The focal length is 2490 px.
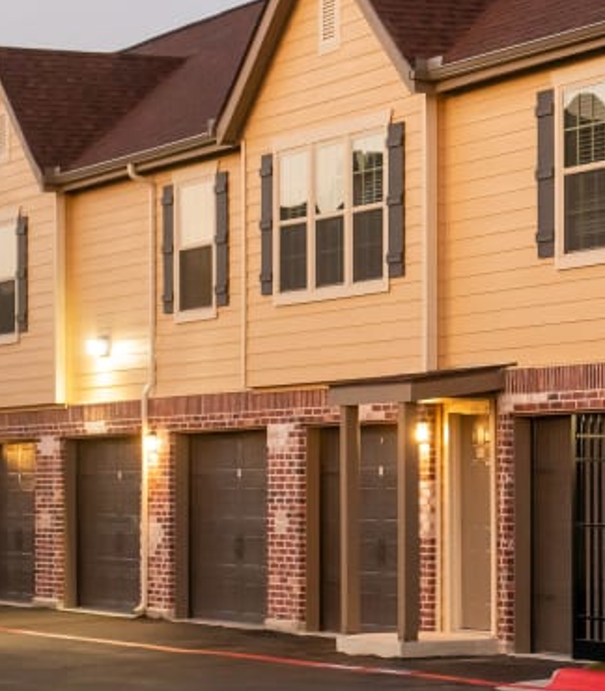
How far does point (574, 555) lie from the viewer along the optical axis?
22.5 metres

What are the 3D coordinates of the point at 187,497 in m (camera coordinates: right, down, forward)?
(-1.50, 1.98, 32.46)

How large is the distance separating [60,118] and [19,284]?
2515 millimetres

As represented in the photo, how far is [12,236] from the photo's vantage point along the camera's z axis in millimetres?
37014

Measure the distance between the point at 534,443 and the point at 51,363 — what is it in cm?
1185

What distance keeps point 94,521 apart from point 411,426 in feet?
34.7

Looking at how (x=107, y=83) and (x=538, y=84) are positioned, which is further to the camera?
(x=107, y=83)

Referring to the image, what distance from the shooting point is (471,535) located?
1053 inches

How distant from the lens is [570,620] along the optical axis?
24.5 meters

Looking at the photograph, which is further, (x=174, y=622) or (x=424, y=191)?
(x=174, y=622)

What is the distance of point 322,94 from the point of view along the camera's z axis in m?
28.5

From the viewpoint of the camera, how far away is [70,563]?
116ft

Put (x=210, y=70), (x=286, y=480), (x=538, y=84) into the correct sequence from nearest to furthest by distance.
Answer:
(x=538, y=84) → (x=286, y=480) → (x=210, y=70)

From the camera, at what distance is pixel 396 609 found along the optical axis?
26.8 meters

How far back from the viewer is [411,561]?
2509 centimetres

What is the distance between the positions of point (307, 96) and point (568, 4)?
4.83 meters

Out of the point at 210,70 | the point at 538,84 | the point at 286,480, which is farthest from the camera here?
the point at 210,70

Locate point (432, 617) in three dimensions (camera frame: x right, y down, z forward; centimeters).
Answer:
(139, 292, 2675)

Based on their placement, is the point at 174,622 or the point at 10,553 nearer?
the point at 174,622

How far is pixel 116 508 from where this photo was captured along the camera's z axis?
3438 centimetres

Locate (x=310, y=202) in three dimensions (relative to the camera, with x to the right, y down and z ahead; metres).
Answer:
(0.10, -1.65, 28.85)

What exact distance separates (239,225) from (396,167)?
13.9 ft

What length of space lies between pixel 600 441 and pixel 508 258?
2.44 m
